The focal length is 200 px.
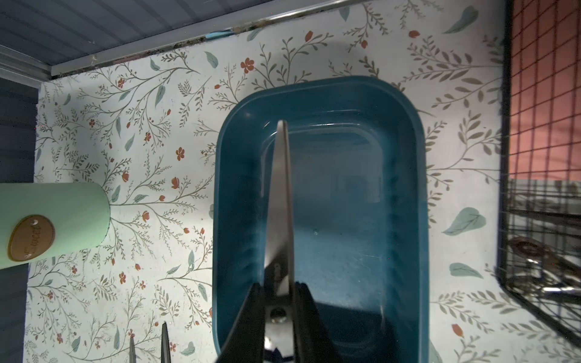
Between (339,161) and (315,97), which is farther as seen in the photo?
(339,161)

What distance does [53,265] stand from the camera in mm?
385

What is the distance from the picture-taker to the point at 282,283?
0.079 m

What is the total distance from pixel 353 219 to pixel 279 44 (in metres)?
0.203

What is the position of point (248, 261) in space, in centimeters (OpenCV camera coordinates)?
(-3.8, 8.6, 22.6)

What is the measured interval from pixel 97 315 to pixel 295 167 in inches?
16.11

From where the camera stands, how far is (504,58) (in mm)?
171

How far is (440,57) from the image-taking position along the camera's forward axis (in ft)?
0.613

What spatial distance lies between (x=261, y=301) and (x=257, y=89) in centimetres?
22.7

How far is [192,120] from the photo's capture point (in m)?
0.279

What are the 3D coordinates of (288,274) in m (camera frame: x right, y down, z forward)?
(0.003, 0.035, 0.079)

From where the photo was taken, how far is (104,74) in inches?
13.58

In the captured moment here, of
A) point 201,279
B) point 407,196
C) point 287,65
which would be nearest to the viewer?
point 407,196

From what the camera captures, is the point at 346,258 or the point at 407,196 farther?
the point at 346,258

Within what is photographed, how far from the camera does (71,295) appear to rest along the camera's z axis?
36.3cm

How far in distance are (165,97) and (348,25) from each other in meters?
0.256

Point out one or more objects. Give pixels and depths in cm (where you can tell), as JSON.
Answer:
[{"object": "storage box", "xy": [405, 176], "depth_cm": 15.8}, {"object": "scissors", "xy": [279, 201]}]

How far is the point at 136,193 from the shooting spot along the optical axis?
1.023 ft
